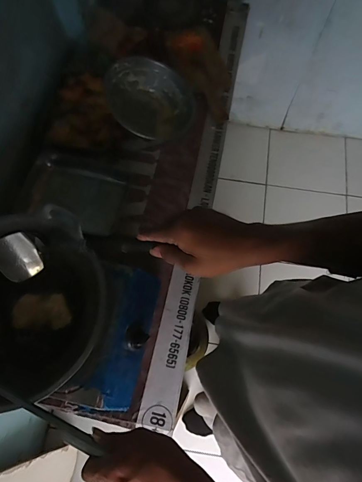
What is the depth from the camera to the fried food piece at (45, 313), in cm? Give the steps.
Edge pixels: (11, 314), (71, 314)
Real size across the line of sight ≈ 11.8 cm
Size in pixels = 71 − 11 = 60 px
Focal length ≈ 330 px
Distance = focal length × real size / size in pixels = 330 × 11.8 / 60 = 64.9 cm
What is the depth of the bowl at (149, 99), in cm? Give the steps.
Edge pixels: (106, 98), (193, 98)
Real size across the line of sight ≈ 23.8 cm
Size in pixels = 193 − 106 = 87 px
Distance = focal length × real size / size in pixels = 330 × 23.8 / 87 = 90.3 cm
